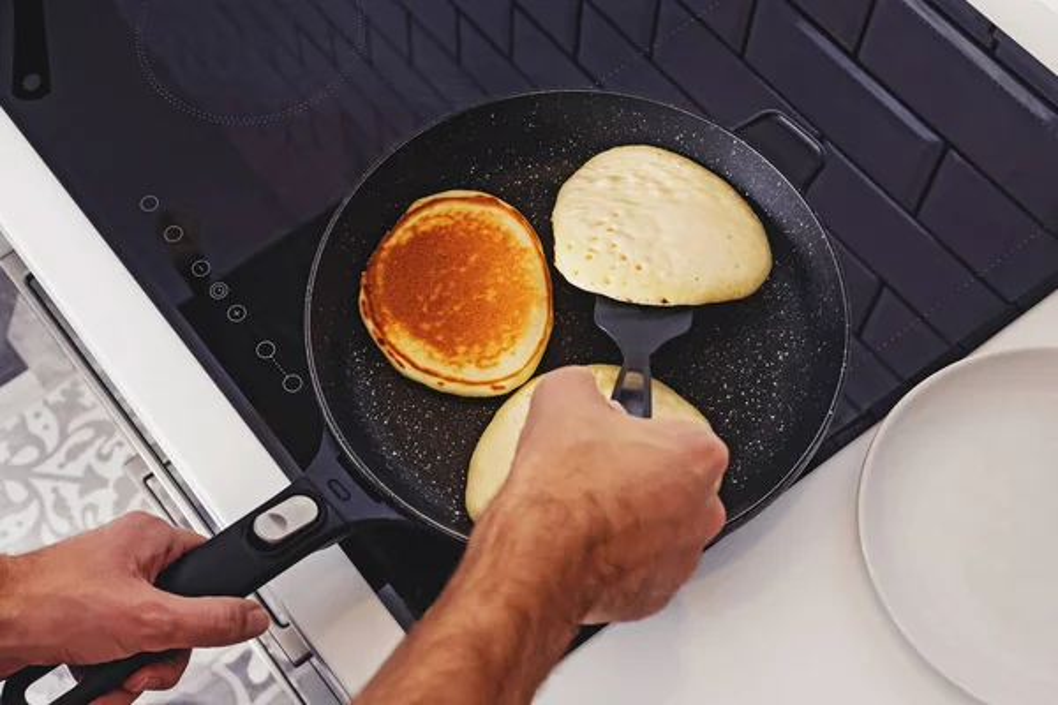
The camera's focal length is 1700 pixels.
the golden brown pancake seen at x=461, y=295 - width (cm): 10.1
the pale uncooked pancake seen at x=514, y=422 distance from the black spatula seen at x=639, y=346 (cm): 7.6
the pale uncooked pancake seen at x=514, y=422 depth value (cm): 86.3
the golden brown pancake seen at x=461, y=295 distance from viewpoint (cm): 91.1
